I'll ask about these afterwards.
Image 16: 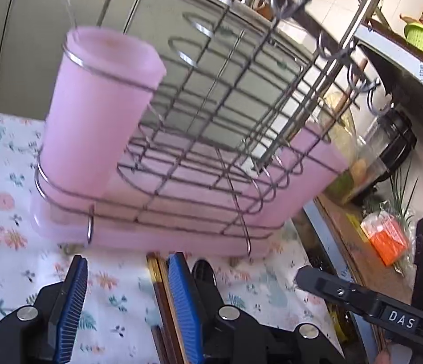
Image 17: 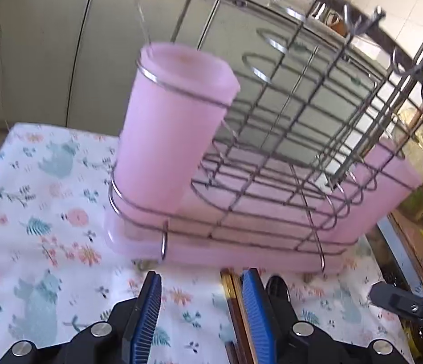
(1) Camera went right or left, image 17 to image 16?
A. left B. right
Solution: B
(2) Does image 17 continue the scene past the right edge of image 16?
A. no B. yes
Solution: A
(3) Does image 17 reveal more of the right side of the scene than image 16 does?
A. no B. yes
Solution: A
